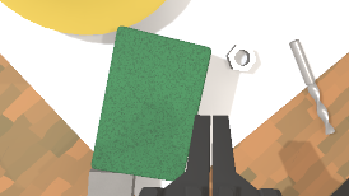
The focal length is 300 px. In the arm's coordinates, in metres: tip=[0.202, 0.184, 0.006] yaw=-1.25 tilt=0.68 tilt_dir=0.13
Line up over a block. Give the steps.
Block: pixel (110, 191)
Going straight down, the gripper lands at: (197, 107)
Offset right in the picture ≈ -0.059 m
Offset up in the picture ≈ -0.060 m
Picture right, in the arm's axes = (cos(yaw), sin(yaw)) = (cos(-1.25), sin(-1.25)) = (0.315, -0.949)
Picture up, in the arm's axes = (-sin(yaw), cos(yaw)) = (0.949, 0.315)
Move = offset right × picture right + offset up × picture up = -0.059 × (0.315, -0.949) + (-0.060) × (0.949, 0.315) = (-0.076, 0.037) m
Goal = tip + move = (0.202, 0.184) + (-0.076, 0.037) = (0.126, 0.221) m
Distance to move = √((-0.076)² + 0.037²) = 0.085 m
Already lined up (within 0.02 m)? 0.085 ≥ 0.02, so no
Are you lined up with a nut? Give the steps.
Nut: pixel (248, 54)
Going straight down, the gripper lands at: (197, 107)
Offset right in the picture ≈ 0.043 m
Offset up in the picture ≈ 0.036 m
Picture right, in the arm's axes = (cos(yaw), sin(yaw)) = (cos(-1.25), sin(-1.25)) = (0.315, -0.949)
Picture up, in the arm's axes = (-sin(yaw), cos(yaw)) = (0.949, 0.315)
Move = offset right × picture right + offset up × picture up = 0.043 × (0.315, -0.949) + 0.036 × (0.949, 0.315) = (0.048, -0.029) m
Goal = tip + move = (0.202, 0.184) + (0.048, -0.029) = (0.250, 0.155) m
Distance to move = √(0.048² + (-0.029)²) = 0.056 m
Lined up (within 0.02 m)? 0.056 ≥ 0.02, so no
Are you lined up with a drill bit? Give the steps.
Drill bit: pixel (310, 83)
Going straight down, the gripper lands at: (197, 107)
Offset right in the picture ≈ 0.094 m
Offset up in the picture ≈ 0.014 m
Picture right, in the arm's axes = (cos(yaw), sin(yaw)) = (cos(-1.25), sin(-1.25)) = (0.315, -0.949)
Picture up, in the arm's axes = (-sin(yaw), cos(yaw)) = (0.949, 0.315)
Move = offset right × picture right + offset up × picture up = 0.094 × (0.315, -0.949) + 0.014 × (0.949, 0.315) = (0.043, -0.085) m
Goal = tip + move = (0.202, 0.184) + (0.043, -0.085) = (0.245, 0.099) m
Distance to move = √(0.043² + (-0.085)²) = 0.095 m
Lined up (within 0.02 m)? 0.095 ≥ 0.02, so no
